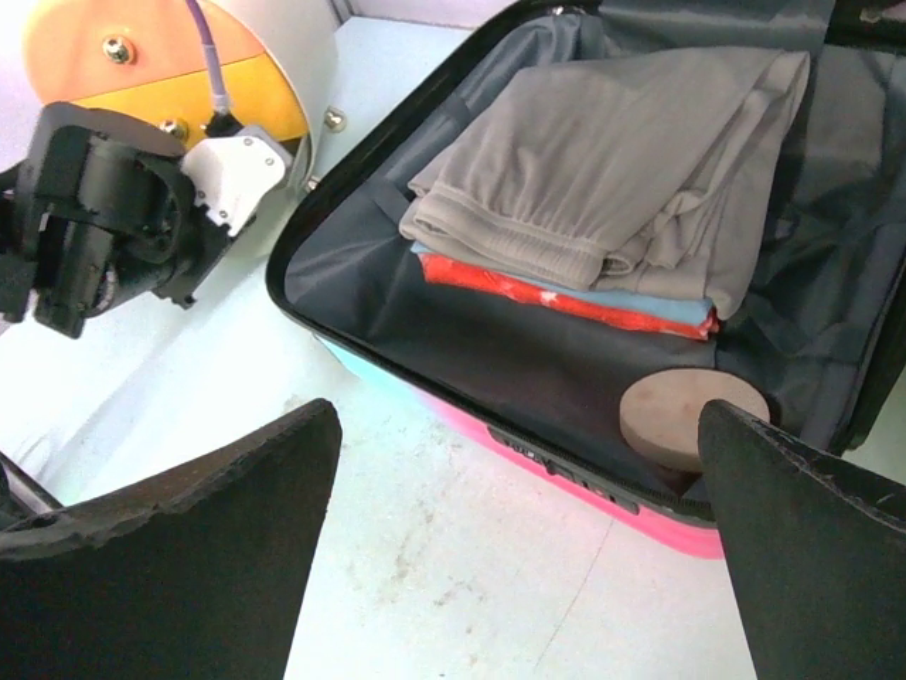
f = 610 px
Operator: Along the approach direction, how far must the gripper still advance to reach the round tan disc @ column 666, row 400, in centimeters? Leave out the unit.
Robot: 13.4
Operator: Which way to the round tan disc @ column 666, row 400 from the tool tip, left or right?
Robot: right
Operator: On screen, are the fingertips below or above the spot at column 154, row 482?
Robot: above
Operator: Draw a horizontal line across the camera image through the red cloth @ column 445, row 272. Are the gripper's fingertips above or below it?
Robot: below
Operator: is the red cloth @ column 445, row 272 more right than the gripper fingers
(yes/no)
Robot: no
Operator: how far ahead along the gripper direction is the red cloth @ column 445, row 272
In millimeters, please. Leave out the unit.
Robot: 264
